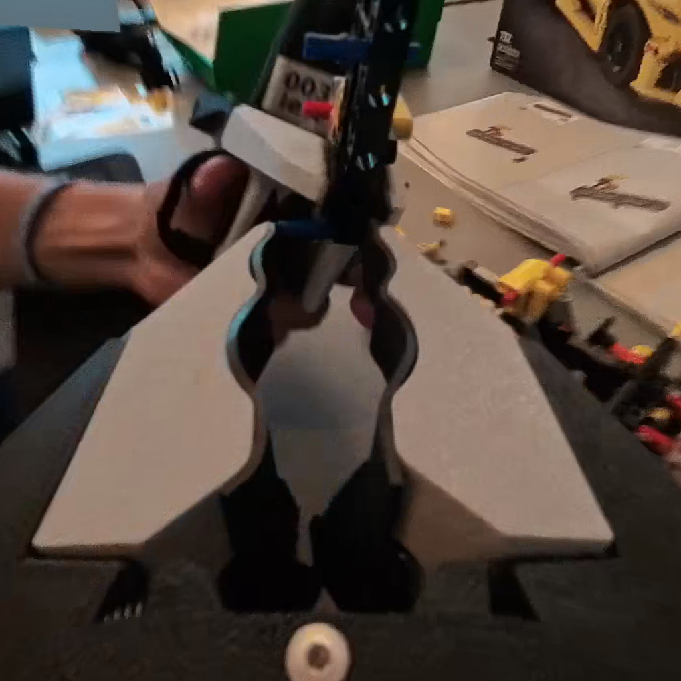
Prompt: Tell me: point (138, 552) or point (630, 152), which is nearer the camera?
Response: point (138, 552)

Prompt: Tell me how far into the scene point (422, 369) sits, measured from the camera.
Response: 8.9 centimeters

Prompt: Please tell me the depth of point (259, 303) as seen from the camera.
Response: 10.4 centimeters

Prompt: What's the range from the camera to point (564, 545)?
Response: 6.6 centimeters

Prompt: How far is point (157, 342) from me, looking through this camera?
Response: 9.3 centimeters

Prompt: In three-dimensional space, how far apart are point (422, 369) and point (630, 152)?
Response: 48.2 centimeters

